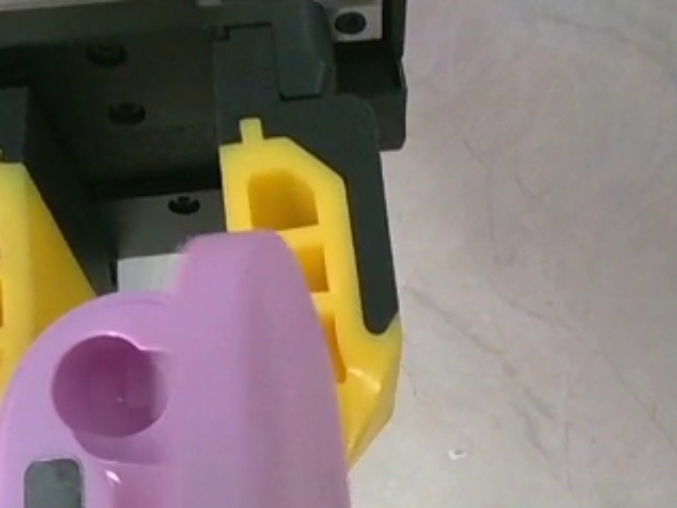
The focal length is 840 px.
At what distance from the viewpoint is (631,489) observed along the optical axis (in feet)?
1.20

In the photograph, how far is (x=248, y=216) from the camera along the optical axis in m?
0.13

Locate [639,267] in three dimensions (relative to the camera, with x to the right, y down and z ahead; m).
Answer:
(0.153, 0.007, 0.416)

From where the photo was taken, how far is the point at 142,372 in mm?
124

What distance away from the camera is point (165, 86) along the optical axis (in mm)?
153

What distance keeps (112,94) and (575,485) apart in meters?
0.30

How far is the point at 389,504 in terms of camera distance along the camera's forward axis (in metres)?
0.39

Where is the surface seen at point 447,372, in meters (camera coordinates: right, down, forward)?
(0.055, 0.059, 0.418)

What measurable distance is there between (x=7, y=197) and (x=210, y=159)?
0.05 meters

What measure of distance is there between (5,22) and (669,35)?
0.43 metres

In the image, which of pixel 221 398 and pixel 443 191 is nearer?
pixel 221 398

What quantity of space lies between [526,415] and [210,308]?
0.33 m

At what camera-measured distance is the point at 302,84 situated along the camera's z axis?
0.456 ft

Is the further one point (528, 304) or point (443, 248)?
point (443, 248)

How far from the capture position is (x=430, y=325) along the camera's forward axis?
43.3 cm

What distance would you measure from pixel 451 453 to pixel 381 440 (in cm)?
3.6

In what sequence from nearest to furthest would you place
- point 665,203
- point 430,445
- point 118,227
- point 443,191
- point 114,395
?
point 114,395, point 118,227, point 430,445, point 665,203, point 443,191

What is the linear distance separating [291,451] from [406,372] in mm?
334

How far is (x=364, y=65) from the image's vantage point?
0.17 metres

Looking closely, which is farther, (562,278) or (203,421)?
(562,278)

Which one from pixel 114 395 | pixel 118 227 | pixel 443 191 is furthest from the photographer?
pixel 443 191

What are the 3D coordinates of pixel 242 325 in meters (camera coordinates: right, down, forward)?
(-0.010, 0.008, 0.090)

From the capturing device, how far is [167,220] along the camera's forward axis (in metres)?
0.18
